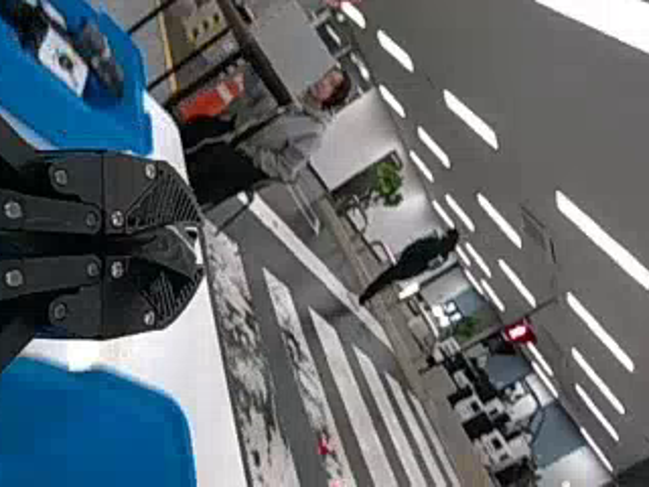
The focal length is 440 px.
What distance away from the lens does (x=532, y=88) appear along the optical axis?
392.0cm

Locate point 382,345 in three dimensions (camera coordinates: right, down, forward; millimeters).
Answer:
(824, 1454, 6222)

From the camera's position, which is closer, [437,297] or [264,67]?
[264,67]

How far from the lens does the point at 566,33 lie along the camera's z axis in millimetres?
3046

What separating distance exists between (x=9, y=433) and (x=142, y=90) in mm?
523

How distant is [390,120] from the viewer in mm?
8120

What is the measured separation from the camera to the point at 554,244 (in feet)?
18.145

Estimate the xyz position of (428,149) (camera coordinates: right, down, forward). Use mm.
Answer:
(1912, -1723, 7961)

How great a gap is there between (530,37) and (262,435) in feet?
11.681

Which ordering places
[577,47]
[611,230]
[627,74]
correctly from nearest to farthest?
[627,74] < [577,47] < [611,230]

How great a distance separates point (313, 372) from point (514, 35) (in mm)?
3264

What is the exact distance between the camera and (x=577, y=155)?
12.512ft

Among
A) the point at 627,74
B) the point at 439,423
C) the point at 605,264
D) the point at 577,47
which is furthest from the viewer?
the point at 439,423

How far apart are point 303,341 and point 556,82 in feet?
9.577

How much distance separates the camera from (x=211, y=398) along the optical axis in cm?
48.3

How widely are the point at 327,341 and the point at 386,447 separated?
100.0 cm

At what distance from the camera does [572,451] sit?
31.401 ft

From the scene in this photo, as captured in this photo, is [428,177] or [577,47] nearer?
[577,47]

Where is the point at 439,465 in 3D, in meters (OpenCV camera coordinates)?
(1.325, 2.567, 5.016)

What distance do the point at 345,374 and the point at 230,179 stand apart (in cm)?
224.7

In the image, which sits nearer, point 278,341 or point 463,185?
point 278,341

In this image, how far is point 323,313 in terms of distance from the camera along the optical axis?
4.392m

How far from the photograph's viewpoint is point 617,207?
12.020 ft
